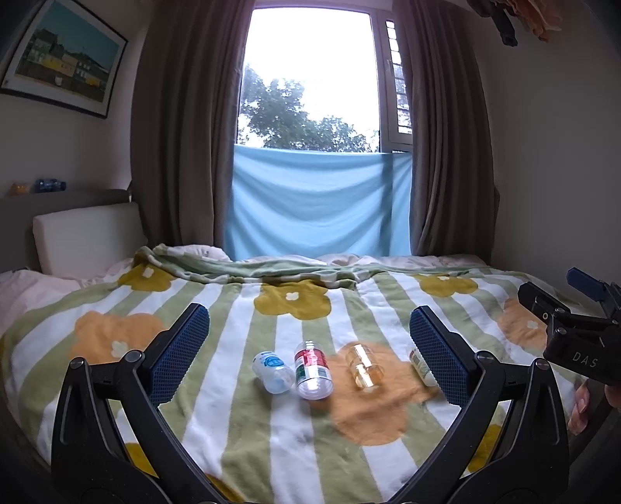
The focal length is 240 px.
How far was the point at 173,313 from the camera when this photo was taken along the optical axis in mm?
552

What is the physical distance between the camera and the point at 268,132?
1.244 meters

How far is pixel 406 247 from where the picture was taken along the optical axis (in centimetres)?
136.1

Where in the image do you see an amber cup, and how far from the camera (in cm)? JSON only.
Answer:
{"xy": [363, 366], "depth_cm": 41.1}

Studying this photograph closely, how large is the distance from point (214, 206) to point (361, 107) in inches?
39.97

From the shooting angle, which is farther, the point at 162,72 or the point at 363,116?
the point at 363,116

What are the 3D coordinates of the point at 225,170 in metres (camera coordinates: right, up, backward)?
(-0.426, 0.340, -1.094)

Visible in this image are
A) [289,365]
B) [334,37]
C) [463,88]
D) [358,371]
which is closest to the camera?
[358,371]

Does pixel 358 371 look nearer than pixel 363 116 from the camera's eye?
Yes

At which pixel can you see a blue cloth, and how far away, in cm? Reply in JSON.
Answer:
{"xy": [318, 202], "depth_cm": 130.0}

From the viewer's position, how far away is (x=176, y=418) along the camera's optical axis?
26.5 centimetres

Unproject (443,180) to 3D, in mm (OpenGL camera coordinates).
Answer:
(706, 315, -1125)

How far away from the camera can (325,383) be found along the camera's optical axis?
0.355 meters

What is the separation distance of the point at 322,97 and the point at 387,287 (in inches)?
43.83

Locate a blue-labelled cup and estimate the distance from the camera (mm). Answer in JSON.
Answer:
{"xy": [272, 372], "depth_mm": 366}

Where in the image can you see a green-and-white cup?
(421, 366)

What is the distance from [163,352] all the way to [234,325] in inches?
21.91

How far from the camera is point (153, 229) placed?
40.95 inches

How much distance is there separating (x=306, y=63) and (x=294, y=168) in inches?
27.30

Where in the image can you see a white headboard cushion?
(85, 237)

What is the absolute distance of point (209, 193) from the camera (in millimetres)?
1038

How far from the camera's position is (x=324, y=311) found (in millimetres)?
677

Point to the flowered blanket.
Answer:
(241, 446)
